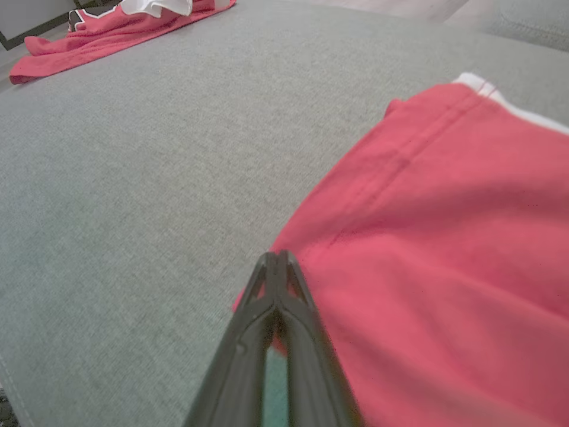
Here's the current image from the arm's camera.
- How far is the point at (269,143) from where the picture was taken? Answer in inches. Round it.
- 8 inches
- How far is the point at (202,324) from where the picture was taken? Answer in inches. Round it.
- 5 inches
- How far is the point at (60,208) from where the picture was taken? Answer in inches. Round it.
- 8 inches
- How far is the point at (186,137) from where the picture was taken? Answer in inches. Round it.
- 8 inches
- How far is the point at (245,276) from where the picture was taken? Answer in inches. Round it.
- 6 inches
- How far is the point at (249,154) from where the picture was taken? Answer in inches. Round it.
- 8 inches
